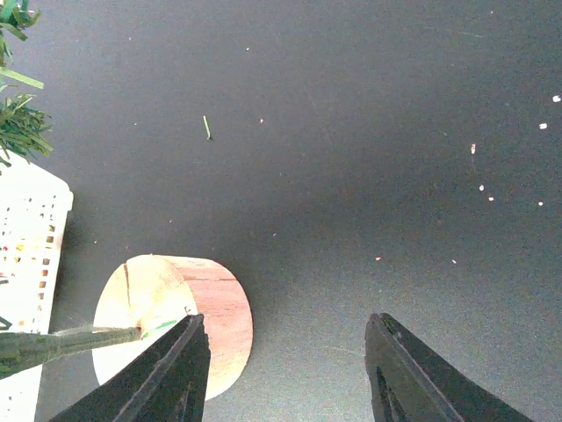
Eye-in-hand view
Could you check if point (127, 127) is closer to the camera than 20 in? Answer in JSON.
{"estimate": true}

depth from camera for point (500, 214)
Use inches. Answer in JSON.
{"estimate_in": 6.4}

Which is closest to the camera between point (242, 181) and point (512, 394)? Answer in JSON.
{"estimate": "point (512, 394)"}

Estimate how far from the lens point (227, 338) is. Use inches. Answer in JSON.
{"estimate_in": 7.6}

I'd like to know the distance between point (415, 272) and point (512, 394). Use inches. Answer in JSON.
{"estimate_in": 2.5}

